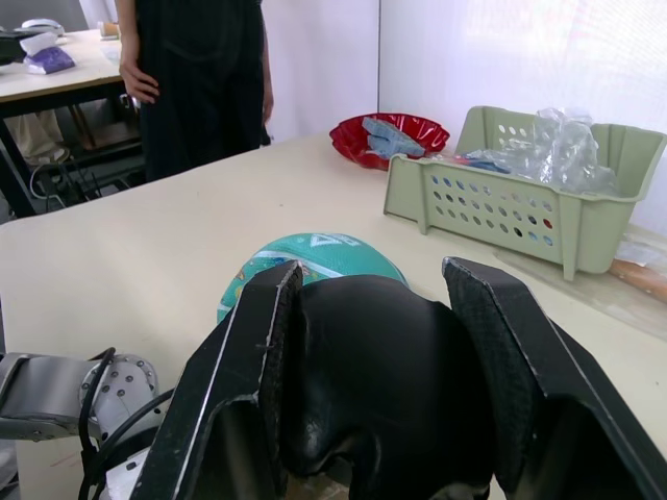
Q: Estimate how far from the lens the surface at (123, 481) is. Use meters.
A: 0.248 meters.
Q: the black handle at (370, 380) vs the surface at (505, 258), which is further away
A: The surface at (505, 258).
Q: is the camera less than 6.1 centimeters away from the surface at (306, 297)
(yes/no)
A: No.
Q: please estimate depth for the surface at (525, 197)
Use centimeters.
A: 49.6 centimeters.
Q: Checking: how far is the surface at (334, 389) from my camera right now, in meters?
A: 0.066 meters.
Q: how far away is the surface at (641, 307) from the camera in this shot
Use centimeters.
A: 45.4 centimeters.
